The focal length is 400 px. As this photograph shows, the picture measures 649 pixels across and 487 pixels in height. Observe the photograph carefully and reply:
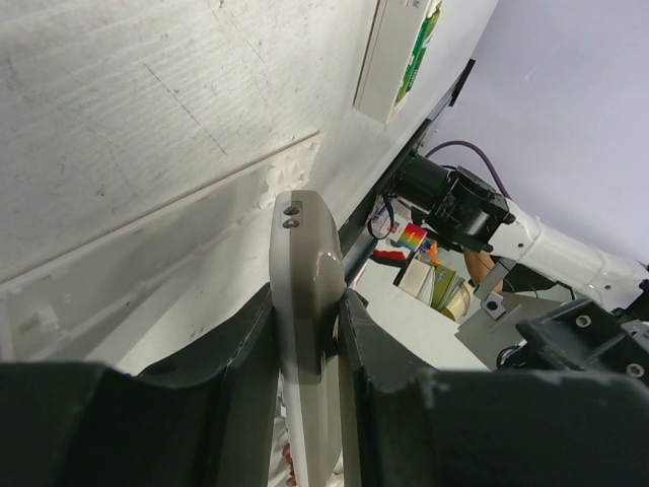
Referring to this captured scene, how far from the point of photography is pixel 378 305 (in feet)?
9.31

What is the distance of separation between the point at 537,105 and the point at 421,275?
8.017 feet

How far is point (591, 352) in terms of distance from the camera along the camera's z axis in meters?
0.18

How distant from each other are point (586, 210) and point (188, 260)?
2.745 ft

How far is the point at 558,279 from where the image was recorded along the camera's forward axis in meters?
0.51

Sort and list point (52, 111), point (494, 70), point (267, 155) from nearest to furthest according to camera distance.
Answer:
point (52, 111), point (267, 155), point (494, 70)

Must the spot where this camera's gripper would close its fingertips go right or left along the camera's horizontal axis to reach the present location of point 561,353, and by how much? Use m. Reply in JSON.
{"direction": "right", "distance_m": 0.101}

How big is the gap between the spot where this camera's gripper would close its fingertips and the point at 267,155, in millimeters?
56

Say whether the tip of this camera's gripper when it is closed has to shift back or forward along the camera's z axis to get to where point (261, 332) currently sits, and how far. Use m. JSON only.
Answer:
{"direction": "back", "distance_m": 0.049}

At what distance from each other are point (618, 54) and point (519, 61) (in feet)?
0.44

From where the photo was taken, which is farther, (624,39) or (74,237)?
(624,39)

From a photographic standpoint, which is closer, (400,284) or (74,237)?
(74,237)

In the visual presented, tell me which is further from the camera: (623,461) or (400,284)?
(400,284)

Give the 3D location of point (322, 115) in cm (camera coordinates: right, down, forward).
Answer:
(0.0, -6.2, 18.7)

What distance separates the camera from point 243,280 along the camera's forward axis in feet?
0.70

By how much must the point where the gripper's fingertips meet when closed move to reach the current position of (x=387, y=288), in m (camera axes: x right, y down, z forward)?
(0.484, 0.279, 2.776)

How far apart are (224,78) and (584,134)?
760 mm

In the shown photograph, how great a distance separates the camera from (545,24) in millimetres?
607

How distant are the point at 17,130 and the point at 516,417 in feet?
0.26

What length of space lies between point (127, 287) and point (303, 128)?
0.327ft

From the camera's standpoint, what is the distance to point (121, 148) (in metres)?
0.09

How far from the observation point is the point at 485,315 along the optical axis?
108.0 centimetres

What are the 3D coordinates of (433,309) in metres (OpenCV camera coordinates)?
(0.821, 0.456, 2.946)

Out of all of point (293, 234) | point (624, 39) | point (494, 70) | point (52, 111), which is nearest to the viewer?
point (52, 111)

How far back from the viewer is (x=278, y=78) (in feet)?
0.43

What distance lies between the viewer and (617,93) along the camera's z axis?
61.7cm

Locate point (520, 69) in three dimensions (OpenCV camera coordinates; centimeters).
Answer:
(33.4, -30.0, 66.4)
